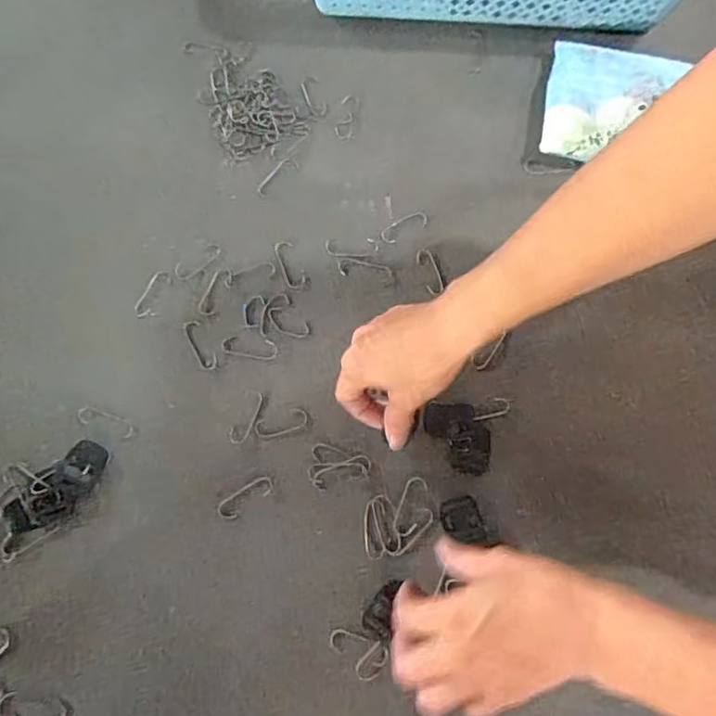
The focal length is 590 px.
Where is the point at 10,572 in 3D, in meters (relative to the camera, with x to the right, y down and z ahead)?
(-0.251, 0.155, 0.423)

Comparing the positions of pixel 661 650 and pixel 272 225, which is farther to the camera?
pixel 272 225

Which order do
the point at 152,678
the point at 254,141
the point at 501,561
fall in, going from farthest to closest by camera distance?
the point at 254,141
the point at 152,678
the point at 501,561

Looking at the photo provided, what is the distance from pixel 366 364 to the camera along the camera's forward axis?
0.384m

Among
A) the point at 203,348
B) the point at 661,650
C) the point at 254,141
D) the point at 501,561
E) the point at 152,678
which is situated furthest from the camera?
the point at 254,141

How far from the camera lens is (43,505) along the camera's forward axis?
0.431 metres

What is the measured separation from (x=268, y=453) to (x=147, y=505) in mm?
96

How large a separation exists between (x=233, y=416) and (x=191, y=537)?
92mm

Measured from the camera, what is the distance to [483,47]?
1.798 ft

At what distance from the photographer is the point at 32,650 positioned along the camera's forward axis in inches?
16.20

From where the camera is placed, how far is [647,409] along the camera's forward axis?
0.459m

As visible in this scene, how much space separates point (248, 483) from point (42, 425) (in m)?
0.163

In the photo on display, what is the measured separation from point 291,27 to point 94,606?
522 millimetres

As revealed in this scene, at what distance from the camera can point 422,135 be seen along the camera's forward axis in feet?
1.705

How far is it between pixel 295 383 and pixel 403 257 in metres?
0.139

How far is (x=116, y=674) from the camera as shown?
40.4cm

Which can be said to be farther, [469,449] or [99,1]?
[99,1]

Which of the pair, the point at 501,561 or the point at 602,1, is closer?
the point at 501,561

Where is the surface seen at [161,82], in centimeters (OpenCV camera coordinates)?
(-17.7, -24.9, 52.8)

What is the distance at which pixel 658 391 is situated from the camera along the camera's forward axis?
0.460 meters

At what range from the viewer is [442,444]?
44.6cm

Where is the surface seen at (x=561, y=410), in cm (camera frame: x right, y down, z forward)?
(16.0, 4.1, 46.0)

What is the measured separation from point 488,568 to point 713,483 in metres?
0.219
